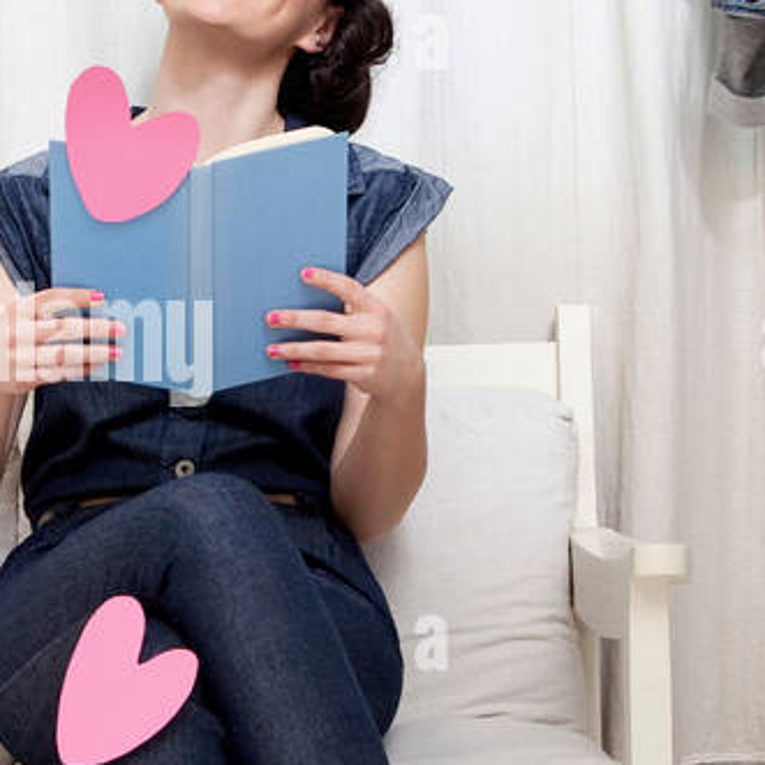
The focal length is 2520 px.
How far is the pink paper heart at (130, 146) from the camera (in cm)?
194.1
